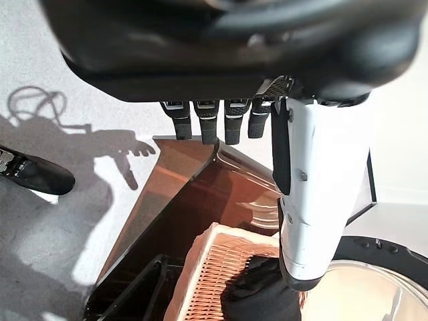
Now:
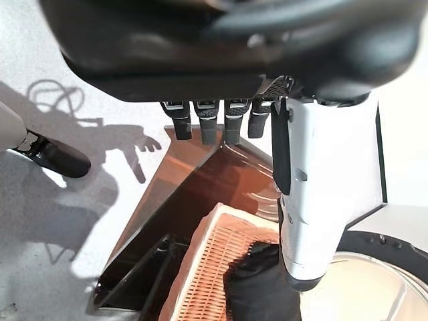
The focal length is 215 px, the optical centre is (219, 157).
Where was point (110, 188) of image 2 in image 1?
[97, 203]
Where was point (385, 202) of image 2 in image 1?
[374, 201]
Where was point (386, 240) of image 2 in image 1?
[382, 244]
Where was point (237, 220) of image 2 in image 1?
[233, 238]
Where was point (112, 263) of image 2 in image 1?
[100, 285]
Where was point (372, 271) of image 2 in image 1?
[371, 278]
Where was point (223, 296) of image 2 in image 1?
[221, 317]
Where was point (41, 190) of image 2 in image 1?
[21, 210]
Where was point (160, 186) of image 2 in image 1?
[150, 200]
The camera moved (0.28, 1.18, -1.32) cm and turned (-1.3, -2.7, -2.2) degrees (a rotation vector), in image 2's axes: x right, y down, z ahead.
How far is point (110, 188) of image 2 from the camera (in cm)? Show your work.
In image 1: (97, 203)
Lens distortion: small
Corrected for the turn = (97, 203) rotated by (1.3, 2.7, 2.2) degrees = (109, 192)
Shift in y = 192 - 188 = 4 px, too small to triangulate
Estimated depth ≈ 54.6 cm
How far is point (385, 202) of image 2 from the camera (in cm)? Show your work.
In image 1: (374, 201)
Lens distortion: small
Corrected for the turn = (374, 201) rotated by (1.3, 2.7, 2.2) degrees = (387, 204)
Shift in x = 387 - 385 = 2 px, too small to triangulate
Estimated depth ≈ 147.4 cm
